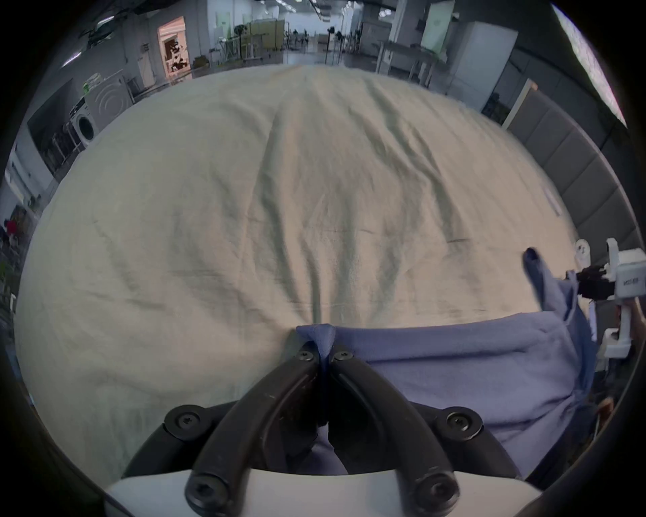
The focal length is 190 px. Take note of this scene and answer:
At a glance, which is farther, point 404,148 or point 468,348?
point 404,148

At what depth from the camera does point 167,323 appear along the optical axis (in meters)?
0.099

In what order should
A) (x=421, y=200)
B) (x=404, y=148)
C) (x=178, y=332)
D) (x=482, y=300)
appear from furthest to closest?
(x=404, y=148) → (x=421, y=200) → (x=482, y=300) → (x=178, y=332)

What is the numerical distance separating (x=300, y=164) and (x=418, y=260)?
123 millimetres

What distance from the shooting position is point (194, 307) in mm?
105

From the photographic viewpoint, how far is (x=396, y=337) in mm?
106

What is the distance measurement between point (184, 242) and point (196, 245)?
0.037ft

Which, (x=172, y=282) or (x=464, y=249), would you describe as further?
(x=464, y=249)

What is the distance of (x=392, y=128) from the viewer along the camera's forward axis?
0.208 m

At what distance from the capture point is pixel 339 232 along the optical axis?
0.416ft

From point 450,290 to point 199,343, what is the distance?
0.583ft

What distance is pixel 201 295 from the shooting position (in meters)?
0.108

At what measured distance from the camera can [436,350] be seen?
10.7 cm

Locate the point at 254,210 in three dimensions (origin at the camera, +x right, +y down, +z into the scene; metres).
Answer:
(-0.049, -0.035, 0.127)

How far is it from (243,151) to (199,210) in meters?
0.075

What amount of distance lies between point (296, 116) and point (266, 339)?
24.0 centimetres

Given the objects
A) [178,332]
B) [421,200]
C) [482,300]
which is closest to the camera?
[178,332]

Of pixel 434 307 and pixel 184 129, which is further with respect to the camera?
pixel 184 129

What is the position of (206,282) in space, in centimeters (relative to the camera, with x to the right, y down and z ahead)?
(-7.6, 1.5, 11.0)

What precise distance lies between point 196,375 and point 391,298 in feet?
0.454

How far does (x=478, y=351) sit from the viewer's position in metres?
0.107

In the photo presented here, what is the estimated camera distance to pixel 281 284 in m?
0.113

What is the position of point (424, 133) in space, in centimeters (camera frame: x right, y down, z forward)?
(15.1, -18.9, 22.1)
